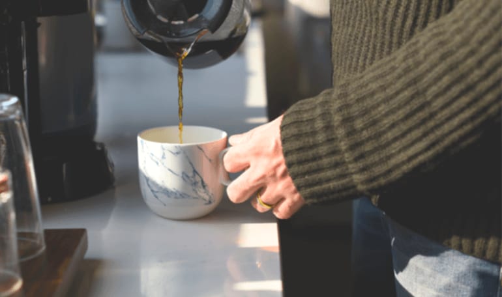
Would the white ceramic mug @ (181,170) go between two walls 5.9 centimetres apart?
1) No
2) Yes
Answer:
1)
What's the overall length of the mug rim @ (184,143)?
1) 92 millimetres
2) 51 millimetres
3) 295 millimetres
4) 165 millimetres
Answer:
1)
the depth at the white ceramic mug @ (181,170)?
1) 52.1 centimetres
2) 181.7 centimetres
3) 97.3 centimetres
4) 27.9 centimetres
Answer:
3)
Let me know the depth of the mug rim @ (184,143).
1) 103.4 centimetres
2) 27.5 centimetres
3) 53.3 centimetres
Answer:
1)
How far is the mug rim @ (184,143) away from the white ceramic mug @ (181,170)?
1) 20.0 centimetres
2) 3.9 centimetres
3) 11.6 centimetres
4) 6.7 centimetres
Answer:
4)
